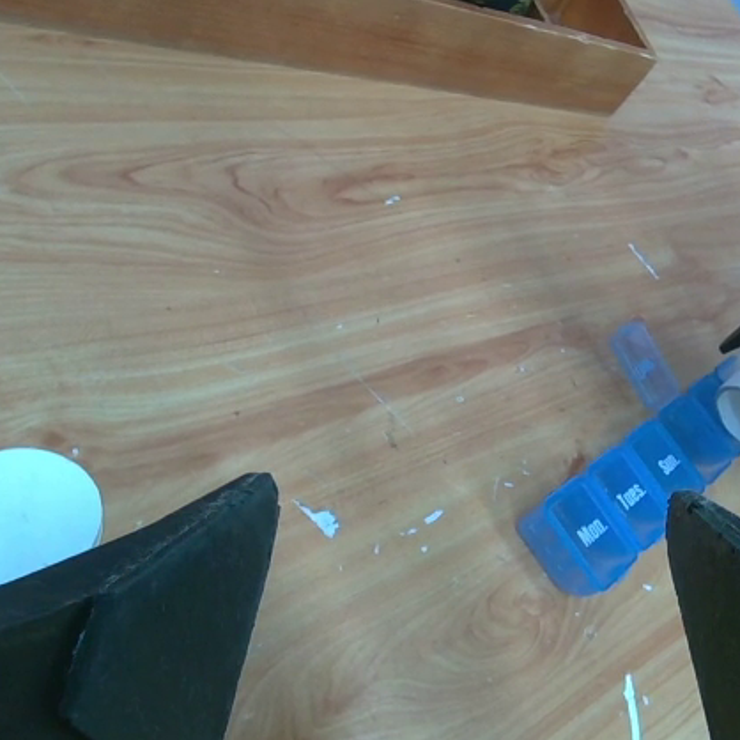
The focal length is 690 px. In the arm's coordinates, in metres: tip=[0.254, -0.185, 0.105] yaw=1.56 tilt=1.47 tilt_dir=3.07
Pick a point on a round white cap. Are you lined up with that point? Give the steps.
Round white cap: at (15, 512)
Spot straight below the gripper: (334, 614)
Error right in the image ≈ -0.093 m
Error up in the image ≈ 0.008 m
Image right, in the arm's axes = (cos(yaw), sin(yaw)) = (cos(1.56), sin(1.56)) = (0.011, 1.000)
Image up, in the arm's axes = (-sin(yaw), cos(yaw)) = (-1.000, 0.011)
Move = error right × image right + error up × image up = -0.093 × (0.011, 1.000) + 0.008 × (-1.000, 0.011) = (-0.009, -0.093) m
New position = tip + move = (0.254, -0.185) + (-0.009, -0.093) = (0.245, -0.278) m
Length of the move = √((-0.009)² + (-0.093)²) = 0.093 m
Lined up (within 0.02 m)? 0.093 ≥ 0.02, so no
